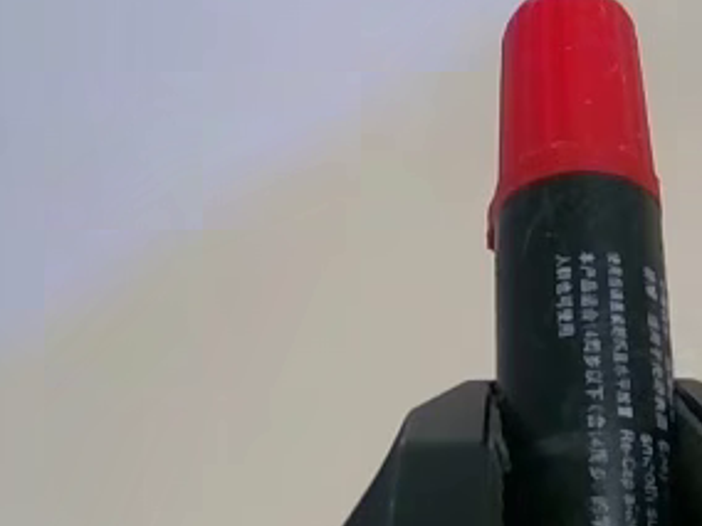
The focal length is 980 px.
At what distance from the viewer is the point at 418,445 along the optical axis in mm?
75

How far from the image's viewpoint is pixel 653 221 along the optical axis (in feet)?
0.317

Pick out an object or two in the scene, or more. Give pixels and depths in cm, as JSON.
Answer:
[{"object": "red marker", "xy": [577, 374], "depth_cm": 8.4}]

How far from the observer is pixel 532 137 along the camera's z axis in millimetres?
103

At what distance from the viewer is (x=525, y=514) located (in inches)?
3.10

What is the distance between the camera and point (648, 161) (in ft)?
0.335

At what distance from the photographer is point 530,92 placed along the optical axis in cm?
10.6
